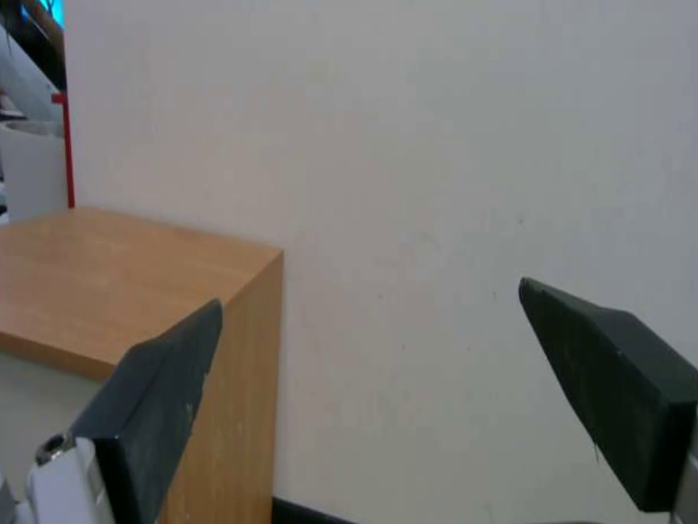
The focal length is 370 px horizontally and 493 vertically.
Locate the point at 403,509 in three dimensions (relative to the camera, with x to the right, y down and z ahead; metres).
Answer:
(0.107, 0.365, 0.728)

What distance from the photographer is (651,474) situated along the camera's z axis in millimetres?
80

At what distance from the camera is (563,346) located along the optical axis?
107 mm

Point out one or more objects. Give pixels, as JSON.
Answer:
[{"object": "table", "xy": [91, 262]}]

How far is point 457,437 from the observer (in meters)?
0.67

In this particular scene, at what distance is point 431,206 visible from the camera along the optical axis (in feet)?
1.95

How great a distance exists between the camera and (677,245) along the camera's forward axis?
55.1 centimetres

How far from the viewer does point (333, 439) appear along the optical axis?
2.350 ft

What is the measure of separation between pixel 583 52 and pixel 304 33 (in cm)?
40.1

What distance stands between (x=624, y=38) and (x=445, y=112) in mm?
243

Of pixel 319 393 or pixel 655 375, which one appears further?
pixel 319 393

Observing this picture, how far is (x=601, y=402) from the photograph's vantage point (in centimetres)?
9.3

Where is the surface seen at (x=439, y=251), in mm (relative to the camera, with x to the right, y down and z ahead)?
(147, -13, 607)

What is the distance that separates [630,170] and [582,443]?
34.8cm

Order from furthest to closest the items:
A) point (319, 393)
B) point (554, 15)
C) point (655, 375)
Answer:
point (319, 393) > point (554, 15) > point (655, 375)

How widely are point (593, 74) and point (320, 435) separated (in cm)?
63.2

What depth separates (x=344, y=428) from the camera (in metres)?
0.71
